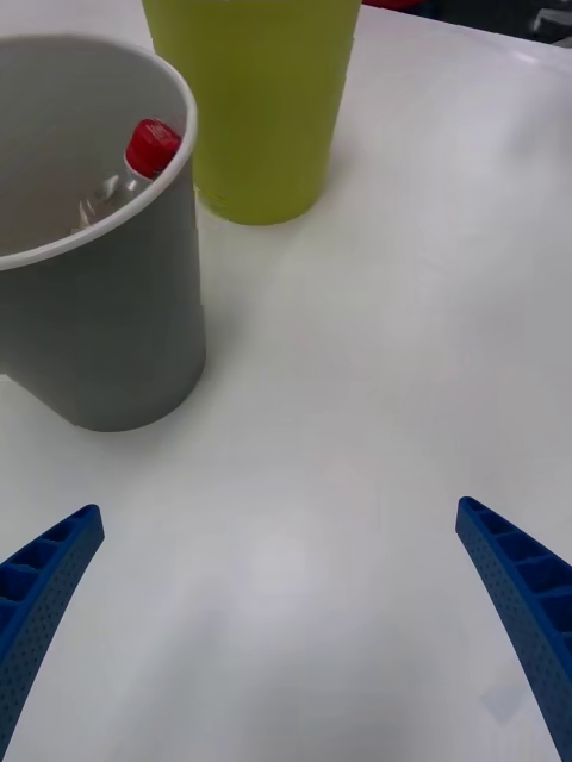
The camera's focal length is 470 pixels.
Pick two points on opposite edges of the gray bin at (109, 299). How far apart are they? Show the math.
Physical size ≈ 28.1 cm
Edges: (103, 41), (103, 431)
Size in the image = 431 - 41 = 390 px
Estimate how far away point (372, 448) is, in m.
0.40
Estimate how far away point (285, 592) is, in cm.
34.6
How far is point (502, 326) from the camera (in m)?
0.46
